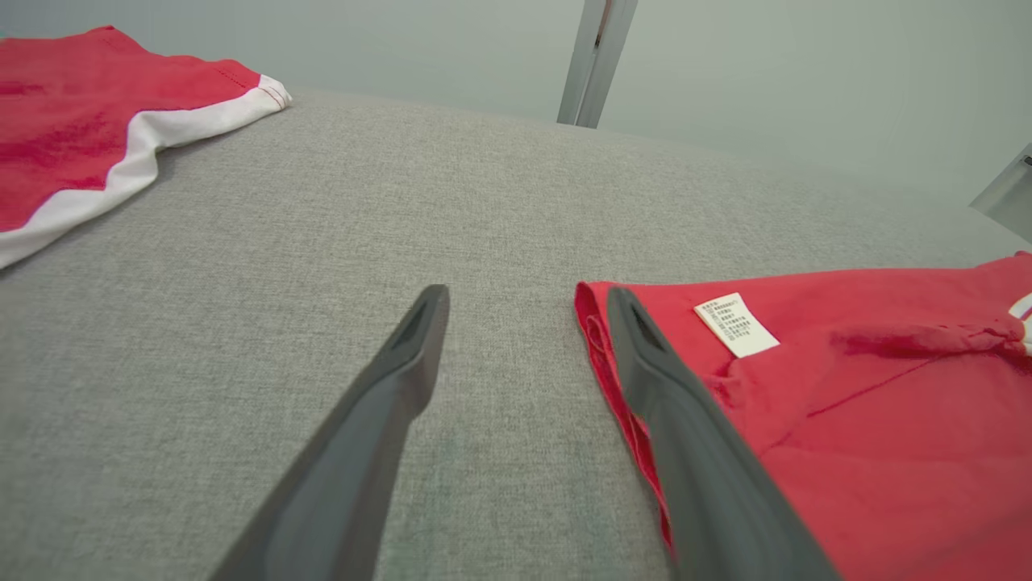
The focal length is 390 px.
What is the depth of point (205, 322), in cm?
15.6
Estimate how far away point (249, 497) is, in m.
0.120
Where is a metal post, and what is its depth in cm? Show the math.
Location: (596, 56)
Edge pixels: (573, 55), (616, 66)
Apparent size = sqrt((616 - 573)^2 + (66 - 55)^2) = 44 px
Actual size ≈ 7.3 cm
Distance from the camera = focal length * actual size / apparent size = 390 * 7.3 / 44 = 64.7 cm
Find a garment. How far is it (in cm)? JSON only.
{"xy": [846, 403], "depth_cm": 17.5}
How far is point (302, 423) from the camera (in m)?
0.137
